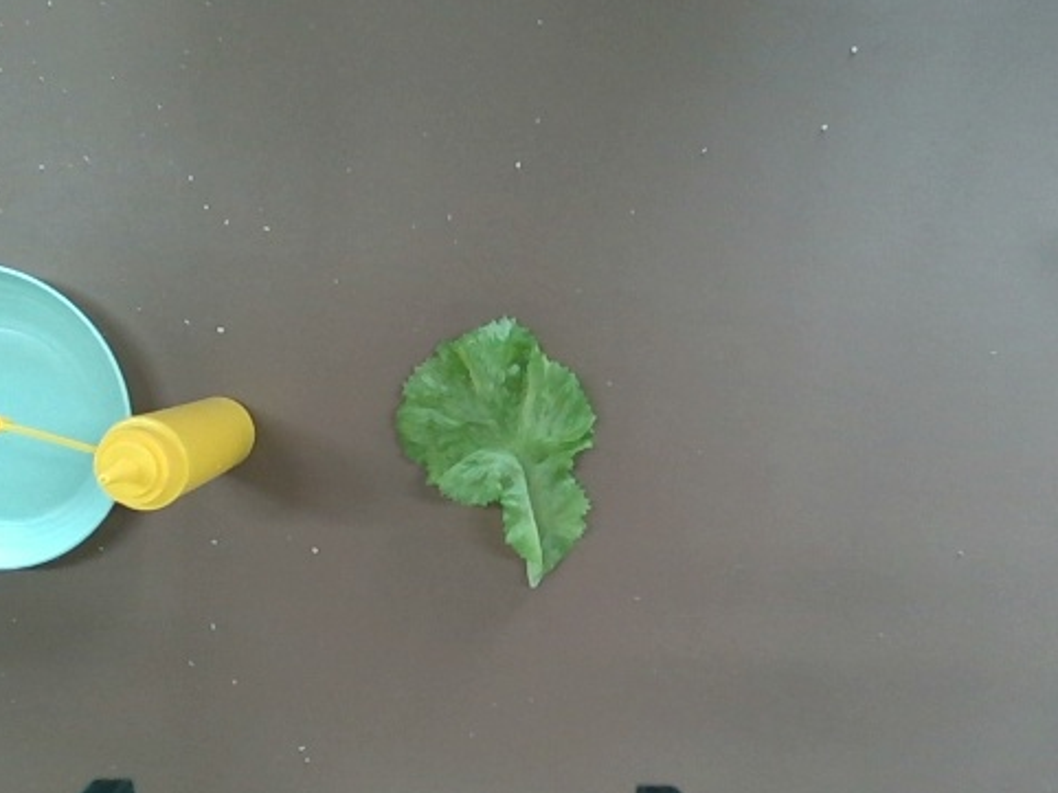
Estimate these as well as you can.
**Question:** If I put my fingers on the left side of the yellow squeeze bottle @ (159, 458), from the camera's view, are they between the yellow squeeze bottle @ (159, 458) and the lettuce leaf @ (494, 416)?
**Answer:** no

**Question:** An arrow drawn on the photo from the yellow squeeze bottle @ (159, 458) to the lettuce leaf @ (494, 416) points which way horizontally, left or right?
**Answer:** right

